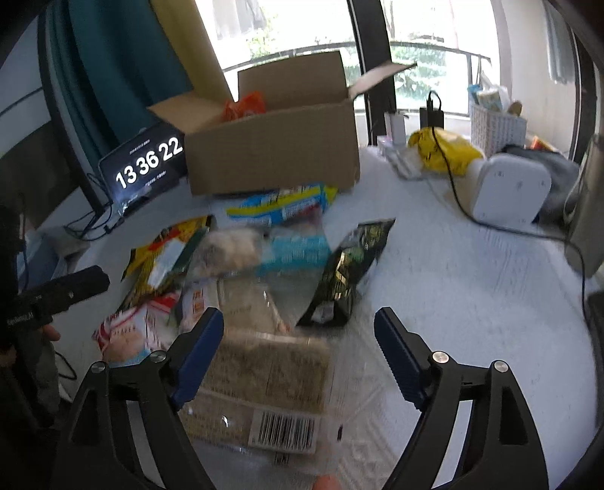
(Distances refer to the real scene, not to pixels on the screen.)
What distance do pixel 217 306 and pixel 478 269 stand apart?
10.13 inches

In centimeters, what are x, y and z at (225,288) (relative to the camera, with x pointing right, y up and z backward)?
(-6.7, -3.8, -20.6)

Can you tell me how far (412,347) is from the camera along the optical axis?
7.6cm

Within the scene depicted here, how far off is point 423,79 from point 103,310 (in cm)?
230.9

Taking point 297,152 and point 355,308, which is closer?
point 355,308

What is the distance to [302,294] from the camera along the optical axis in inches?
8.53

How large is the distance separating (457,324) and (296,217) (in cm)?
19.5

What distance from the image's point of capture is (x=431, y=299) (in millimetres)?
181

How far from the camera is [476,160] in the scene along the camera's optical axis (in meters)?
0.22

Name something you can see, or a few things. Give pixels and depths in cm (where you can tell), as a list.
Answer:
- black-green packet (347, 271): 19.0 cm
- orange packet (245, 106): 45.0 cm
- barcode (286, 431)
- black cable (465, 213)
- clock display (147, 166): 46.3 cm
- blue-yellow pack (283, 205): 23.5 cm

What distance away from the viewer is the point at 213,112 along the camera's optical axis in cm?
41.6

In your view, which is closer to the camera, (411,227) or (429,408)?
(429,408)

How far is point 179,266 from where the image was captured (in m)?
0.20

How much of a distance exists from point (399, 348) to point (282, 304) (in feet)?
0.47

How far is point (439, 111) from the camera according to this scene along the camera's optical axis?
0.33 metres

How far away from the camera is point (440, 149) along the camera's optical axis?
0.25m

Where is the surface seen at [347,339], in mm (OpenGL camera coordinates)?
(40, -75, -175)

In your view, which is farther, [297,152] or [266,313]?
[297,152]
